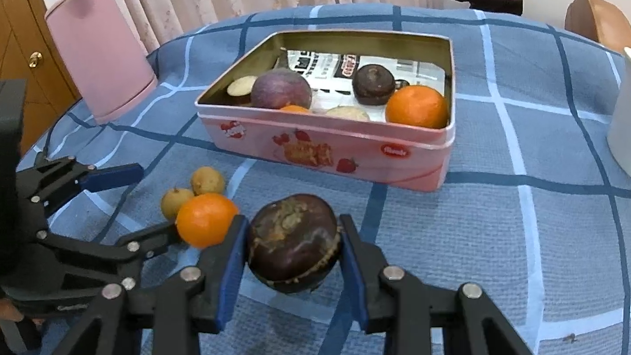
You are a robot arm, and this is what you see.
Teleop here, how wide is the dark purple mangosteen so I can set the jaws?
Somewhere near 0.037 m.

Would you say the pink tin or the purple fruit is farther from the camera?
The more distant is the purple fruit.

